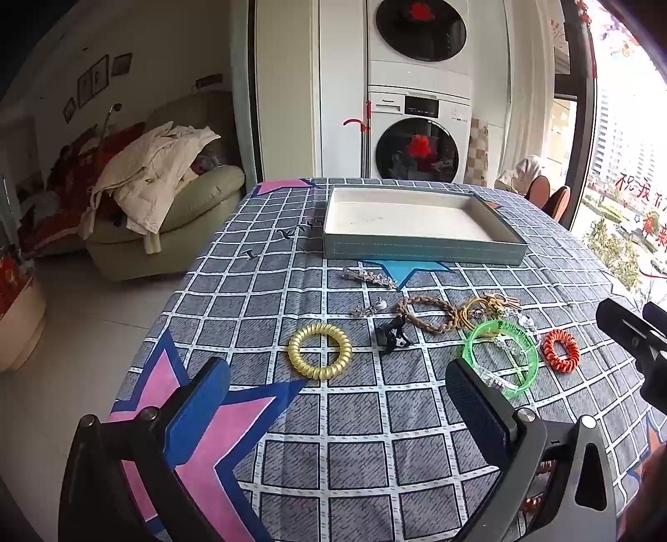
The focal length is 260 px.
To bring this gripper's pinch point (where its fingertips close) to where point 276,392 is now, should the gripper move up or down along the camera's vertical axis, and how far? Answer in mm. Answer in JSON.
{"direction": "down", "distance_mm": 46}

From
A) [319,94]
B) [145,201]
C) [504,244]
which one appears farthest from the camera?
[319,94]

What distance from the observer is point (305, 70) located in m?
0.828

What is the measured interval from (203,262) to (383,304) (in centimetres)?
24.9

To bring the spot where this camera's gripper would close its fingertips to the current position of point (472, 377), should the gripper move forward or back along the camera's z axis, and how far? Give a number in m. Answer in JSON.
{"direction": "back", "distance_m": 0.046}

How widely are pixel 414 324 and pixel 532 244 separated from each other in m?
0.327

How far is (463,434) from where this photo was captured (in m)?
0.145

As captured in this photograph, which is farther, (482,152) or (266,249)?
(482,152)

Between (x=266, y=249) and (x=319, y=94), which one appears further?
(x=319, y=94)

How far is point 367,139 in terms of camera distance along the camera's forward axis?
44.02 inches

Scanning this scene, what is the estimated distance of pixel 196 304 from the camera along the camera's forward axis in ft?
0.853

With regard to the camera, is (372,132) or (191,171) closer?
(191,171)

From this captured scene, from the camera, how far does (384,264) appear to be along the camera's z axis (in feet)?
1.024

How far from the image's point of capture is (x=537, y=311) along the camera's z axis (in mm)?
235

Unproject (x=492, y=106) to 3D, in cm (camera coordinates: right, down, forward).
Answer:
(99.5, -114.5, 111.9)

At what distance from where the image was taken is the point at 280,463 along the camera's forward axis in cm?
13.5

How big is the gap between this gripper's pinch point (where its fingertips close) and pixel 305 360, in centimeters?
8.2

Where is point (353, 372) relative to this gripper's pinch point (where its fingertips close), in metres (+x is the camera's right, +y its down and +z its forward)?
(0.014, 0.033, 0.064)

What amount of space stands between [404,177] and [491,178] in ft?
2.115

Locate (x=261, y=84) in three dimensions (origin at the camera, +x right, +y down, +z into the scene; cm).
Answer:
(-33.8, -91.0, 86.5)

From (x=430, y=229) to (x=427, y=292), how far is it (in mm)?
156

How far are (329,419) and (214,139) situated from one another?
1.302 m

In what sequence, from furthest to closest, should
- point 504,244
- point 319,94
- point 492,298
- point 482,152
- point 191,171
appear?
1. point 482,152
2. point 319,94
3. point 191,171
4. point 504,244
5. point 492,298

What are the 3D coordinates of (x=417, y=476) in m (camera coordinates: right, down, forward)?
(0.052, 0.122, 0.125)

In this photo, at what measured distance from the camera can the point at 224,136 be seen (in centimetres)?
110.9

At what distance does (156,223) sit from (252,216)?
0.699 meters

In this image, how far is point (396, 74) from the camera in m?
1.002
